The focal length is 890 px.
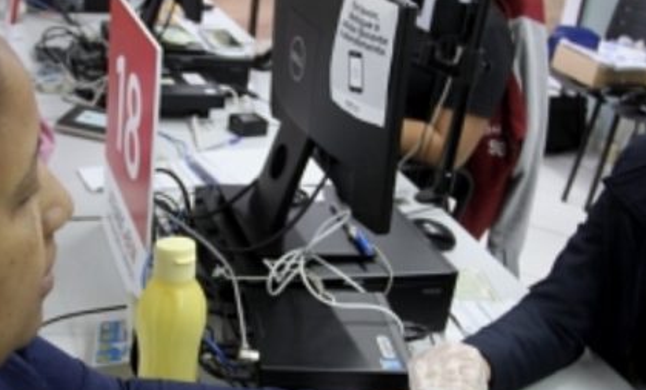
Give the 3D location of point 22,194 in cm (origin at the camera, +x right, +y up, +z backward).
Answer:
(-21, 0, -62)

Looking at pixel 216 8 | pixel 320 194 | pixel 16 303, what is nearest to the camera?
pixel 16 303

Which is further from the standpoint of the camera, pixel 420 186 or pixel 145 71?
pixel 420 186

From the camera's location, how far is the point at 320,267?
1.30 metres

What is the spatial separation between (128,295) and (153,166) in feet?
0.98

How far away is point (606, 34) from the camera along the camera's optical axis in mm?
4380

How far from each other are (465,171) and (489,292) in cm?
70

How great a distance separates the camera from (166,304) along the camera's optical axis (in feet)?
3.25

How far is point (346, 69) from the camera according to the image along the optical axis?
120 cm

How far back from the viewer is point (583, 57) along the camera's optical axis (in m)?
3.90

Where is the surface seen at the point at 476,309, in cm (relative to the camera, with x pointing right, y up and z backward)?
(25, -19, -144)

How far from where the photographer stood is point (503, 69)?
6.62 feet

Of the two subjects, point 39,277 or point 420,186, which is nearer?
point 39,277

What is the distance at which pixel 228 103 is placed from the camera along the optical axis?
7.31 feet

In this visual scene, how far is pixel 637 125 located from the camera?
3544 millimetres

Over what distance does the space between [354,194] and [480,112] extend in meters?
0.82

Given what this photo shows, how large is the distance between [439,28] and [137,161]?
2.24 ft

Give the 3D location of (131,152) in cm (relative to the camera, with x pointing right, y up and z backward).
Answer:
(-25, 6, -116)

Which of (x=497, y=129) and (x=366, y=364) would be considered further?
(x=497, y=129)

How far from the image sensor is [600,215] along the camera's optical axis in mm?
1372

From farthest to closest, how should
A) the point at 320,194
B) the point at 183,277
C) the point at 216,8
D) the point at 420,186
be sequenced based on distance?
the point at 216,8 > the point at 420,186 > the point at 320,194 > the point at 183,277

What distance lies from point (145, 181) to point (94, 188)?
26.0 inches

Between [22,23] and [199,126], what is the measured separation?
98cm
